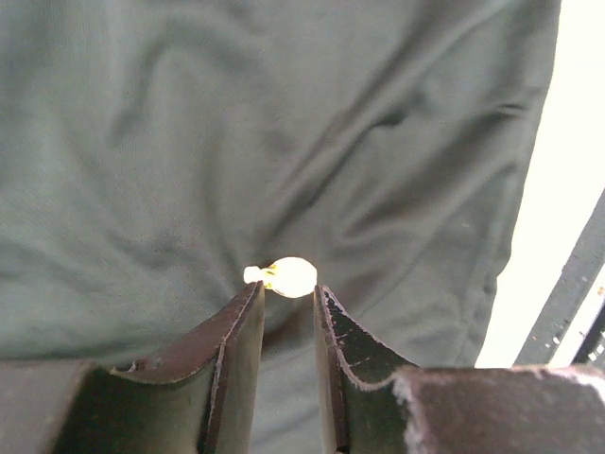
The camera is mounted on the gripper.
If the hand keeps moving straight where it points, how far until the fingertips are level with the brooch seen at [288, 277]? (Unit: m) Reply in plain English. 0.021m in the pointing direction.
